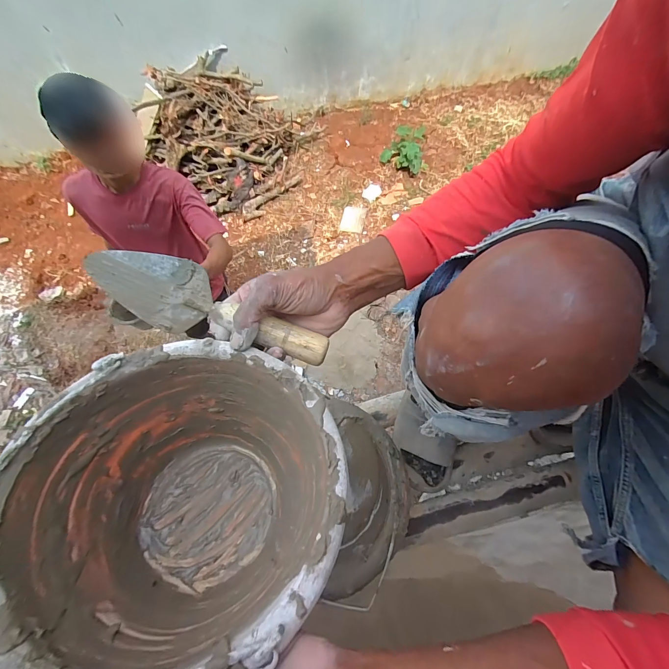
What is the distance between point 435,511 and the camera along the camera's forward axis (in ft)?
1.946

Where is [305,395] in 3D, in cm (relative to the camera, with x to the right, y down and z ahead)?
(-2.7, 5.7, 30.3)

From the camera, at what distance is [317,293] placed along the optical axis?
1.029 feet

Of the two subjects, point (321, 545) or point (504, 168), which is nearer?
point (321, 545)

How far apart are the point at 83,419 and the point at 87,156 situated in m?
1.101

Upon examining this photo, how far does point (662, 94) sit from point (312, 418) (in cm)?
32.4

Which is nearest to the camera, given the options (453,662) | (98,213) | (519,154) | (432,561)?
(453,662)

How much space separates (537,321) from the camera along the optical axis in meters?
0.174

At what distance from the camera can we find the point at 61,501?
0.890 feet

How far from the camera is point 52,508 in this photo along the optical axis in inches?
10.35

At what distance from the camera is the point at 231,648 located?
201mm

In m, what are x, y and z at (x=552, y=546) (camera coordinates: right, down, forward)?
(0.892, 0.868, 1.316)

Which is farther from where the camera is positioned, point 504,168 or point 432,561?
point 432,561

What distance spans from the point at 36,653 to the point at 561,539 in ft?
5.640

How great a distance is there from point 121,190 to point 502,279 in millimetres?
1352

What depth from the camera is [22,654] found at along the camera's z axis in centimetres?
18.8

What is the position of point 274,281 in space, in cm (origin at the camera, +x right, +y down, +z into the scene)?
(-5.6, -4.9, 29.8)

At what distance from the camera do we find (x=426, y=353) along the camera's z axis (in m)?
0.233

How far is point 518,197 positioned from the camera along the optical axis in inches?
13.00

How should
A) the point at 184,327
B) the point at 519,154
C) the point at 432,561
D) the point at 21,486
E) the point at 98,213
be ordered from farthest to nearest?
the point at 432,561, the point at 98,213, the point at 184,327, the point at 519,154, the point at 21,486

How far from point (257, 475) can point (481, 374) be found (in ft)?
1.044

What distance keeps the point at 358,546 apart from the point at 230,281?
2.583m

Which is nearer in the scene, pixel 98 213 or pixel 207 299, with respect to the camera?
pixel 207 299
